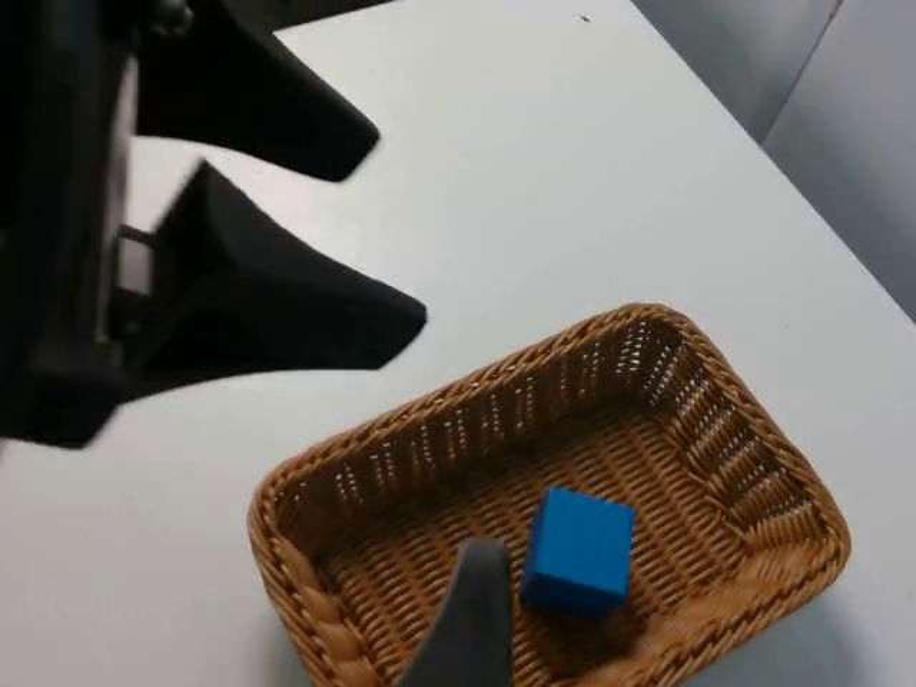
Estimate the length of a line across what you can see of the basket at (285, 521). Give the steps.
Physical size: about 30.3 cm
Opposite edges: (299, 657), (781, 432)
Size in the image = sqrt((781 - 299)^2 + (657 - 432)^2) = 532 px
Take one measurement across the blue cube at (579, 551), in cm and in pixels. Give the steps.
Physical size: about 6.6 cm
Opposite edges: (569, 611), (590, 495)
Size in the image = sqrt((590 - 569)^2 + (611 - 495)^2) = 118 px
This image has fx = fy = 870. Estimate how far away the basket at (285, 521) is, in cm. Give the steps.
Depth = focal length * physical size / size in the image = 870 * 30.3 / 532 = 49.6 cm
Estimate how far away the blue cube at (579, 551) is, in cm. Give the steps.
Depth = focal length * physical size / size in the image = 870 * 6.6 / 118 = 48.7 cm
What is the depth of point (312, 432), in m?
0.555
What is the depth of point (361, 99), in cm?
70.7
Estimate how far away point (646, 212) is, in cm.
68.5
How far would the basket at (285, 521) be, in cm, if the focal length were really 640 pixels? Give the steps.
Depth = focal length * physical size / size in the image = 640 * 30.3 / 532 = 36.5 cm
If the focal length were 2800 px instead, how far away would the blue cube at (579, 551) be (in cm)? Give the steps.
Depth = focal length * physical size / size in the image = 2800 * 6.6 / 118 = 156.6 cm
